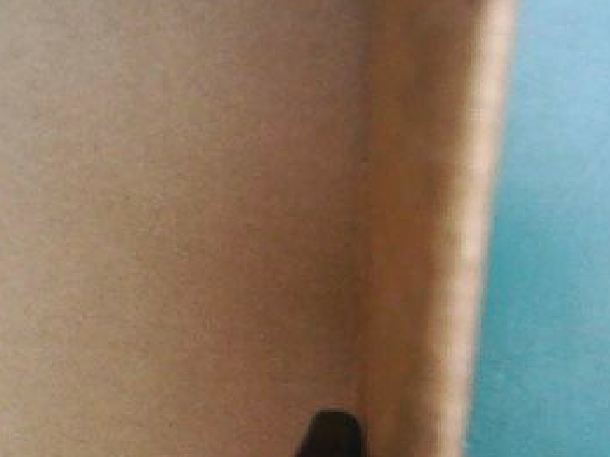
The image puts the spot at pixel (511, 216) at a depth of 16 centimetres.
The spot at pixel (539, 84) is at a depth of 16 centimetres.
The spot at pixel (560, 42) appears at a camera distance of 15 centimetres.
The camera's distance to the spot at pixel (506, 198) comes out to 16 centimetres.
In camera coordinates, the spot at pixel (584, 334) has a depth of 17 centimetres.
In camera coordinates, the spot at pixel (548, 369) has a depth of 17 centimetres.
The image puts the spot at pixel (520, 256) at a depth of 16 centimetres.
